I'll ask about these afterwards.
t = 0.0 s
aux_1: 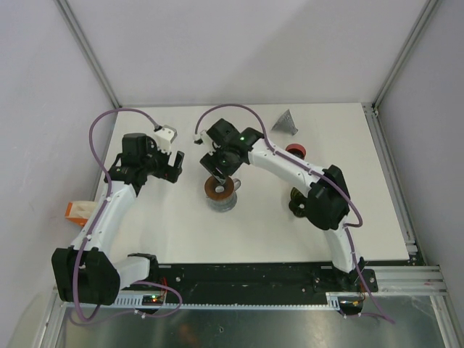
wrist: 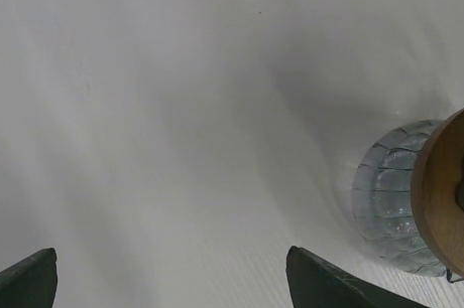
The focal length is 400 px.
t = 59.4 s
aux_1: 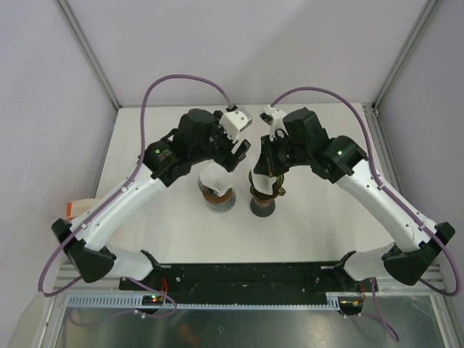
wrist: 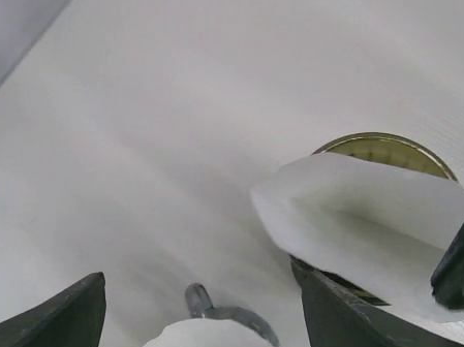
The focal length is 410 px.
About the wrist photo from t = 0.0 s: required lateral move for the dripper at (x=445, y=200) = right
